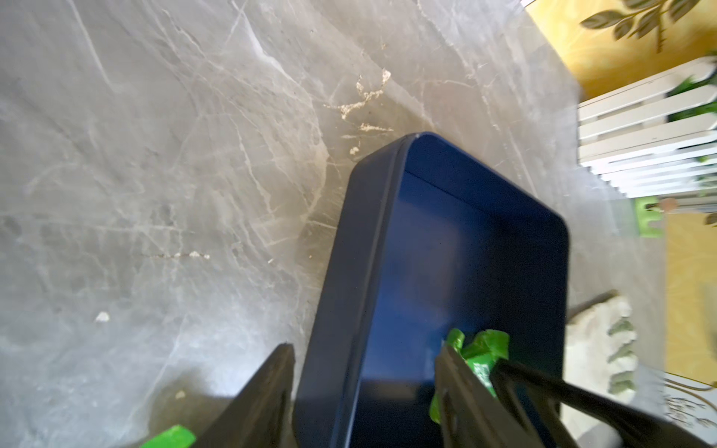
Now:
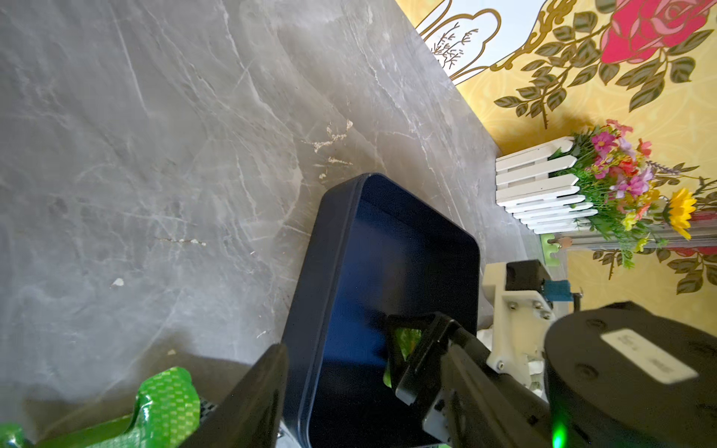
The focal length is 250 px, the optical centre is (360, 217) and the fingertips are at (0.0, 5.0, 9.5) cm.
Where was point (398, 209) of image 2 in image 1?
[454, 182]
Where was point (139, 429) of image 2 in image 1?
out of view
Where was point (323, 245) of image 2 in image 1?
[351, 240]
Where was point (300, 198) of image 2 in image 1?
[327, 183]
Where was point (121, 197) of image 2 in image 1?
[91, 206]
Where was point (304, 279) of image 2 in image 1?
[329, 286]
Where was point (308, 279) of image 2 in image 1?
[334, 284]
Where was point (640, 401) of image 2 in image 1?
out of view
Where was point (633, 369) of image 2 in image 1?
out of view
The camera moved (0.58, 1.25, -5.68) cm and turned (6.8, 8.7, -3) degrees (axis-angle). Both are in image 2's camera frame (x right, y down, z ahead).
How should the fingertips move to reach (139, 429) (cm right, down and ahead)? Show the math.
Match in image 1: out of view, so can't triangulate
Depth by eye ~ 13.0 cm
Right of the camera ~ -11.5 cm
Down from the camera ~ 10.3 cm
Offset = (right, down, depth) - fingertips = (-11.5, 10.3, 13.0) - (0.0, 5.0, 9.5) = (-11.5, 5.3, 3.5) cm
Between the fingers? no
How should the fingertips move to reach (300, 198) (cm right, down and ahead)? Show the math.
Match in image 1: (327, 183)
Lens distortion: small
With the camera's turn undone = (327, 183) rotated by (-6.8, -8.7, 3) degrees = (289, 210)
Disparity in y = 210 - 198 = 12 px
Pixels from centre = 210 - 217 = -7 px
Depth = (focal length * move down - pixels from centre * move ahead) / disparity = (250 * 1.25 - (-7) * (-5.68)) / 12 = (312.5 - 39.76) / 12 = 272.74 / 12 = 22.7 cm
Right of the camera = (x - centre x) * depth / focal length = (300 - 360) * 22.7 / 250 = -5.4 cm
Down from the camera = (y - centre y) * depth / focal length = (198 - 217) * 22.7 / 250 = -1.7 cm
Offset = (right, down, depth) - fingertips = (-5.4, -1.7, 22.7) - (0.0, 5.0, 9.5) = (-5.4, -6.7, 13.2) cm
Between the fingers? no
